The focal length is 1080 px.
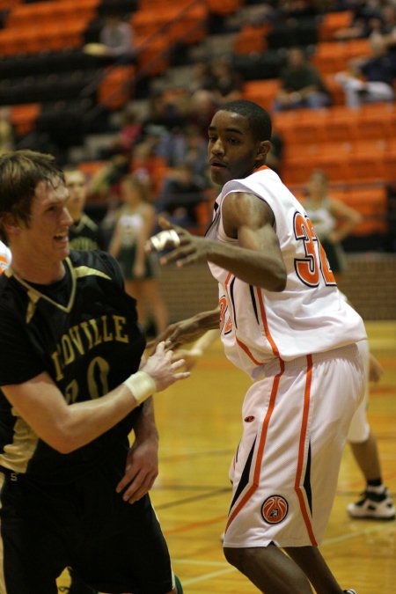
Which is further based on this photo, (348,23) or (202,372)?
(348,23)

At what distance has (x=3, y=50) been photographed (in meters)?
23.5

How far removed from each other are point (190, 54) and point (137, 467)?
18154 mm

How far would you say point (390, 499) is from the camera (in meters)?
5.87

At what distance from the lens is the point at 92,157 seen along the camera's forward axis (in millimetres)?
19922

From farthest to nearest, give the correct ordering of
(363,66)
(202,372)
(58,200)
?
(363,66), (202,372), (58,200)

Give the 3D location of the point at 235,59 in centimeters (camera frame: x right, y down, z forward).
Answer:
(66, -417, 1903)

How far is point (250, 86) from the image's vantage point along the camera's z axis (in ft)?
61.4

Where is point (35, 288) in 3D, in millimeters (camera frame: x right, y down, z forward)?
(-438, -24, 2928)

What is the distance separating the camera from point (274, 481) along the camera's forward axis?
3.32 m

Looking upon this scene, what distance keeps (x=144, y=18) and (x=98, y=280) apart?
19.1m

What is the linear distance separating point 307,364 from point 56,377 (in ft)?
2.88

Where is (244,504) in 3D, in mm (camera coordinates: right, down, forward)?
(142, 640, 3340)

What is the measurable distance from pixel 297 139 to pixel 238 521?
554 inches

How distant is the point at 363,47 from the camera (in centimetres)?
1780

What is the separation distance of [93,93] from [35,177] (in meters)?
18.3

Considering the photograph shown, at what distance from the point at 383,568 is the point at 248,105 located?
234 centimetres

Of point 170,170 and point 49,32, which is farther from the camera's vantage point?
point 49,32

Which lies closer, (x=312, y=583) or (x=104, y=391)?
(x=104, y=391)

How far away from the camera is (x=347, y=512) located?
596 centimetres

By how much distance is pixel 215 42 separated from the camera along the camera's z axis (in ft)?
66.3

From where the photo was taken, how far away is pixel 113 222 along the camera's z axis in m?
16.5

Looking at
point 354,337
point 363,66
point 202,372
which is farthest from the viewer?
point 363,66
